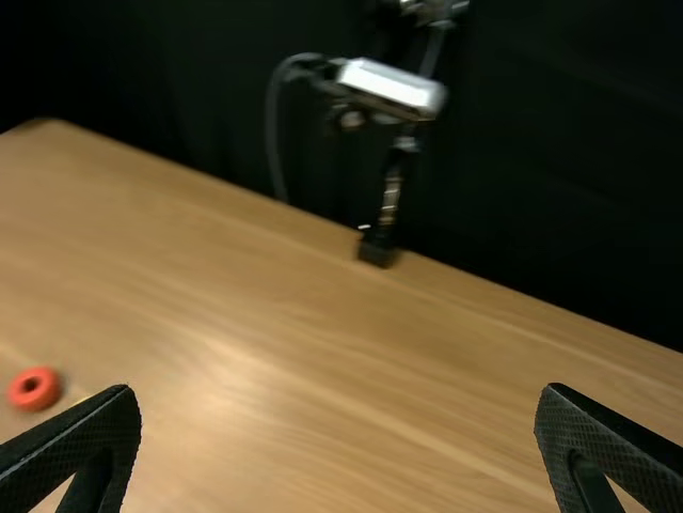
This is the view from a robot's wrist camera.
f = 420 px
Q: Depth of point (x=552, y=258) from the viewer? (Unit: cm)
A: 61.8 centimetres
Q: Estimate how far from the lens point (x=371, y=195) is. (Unit: cm)
A: 65.3 centimetres
Q: Please tell me the depth of point (x=561, y=165) as seen from the camera. (Unit: cm)
A: 52.4 centimetres
Q: what is distance of point (x=284, y=471) to the camera
(Unit: cm)
A: 39.1 centimetres
Q: What's the depth to point (x=152, y=274)? (Unit: cm)
A: 53.3 centimetres
Q: What's the distance from my viewpoint to point (x=121, y=330)? (Unit: cm)
A: 47.9 centimetres
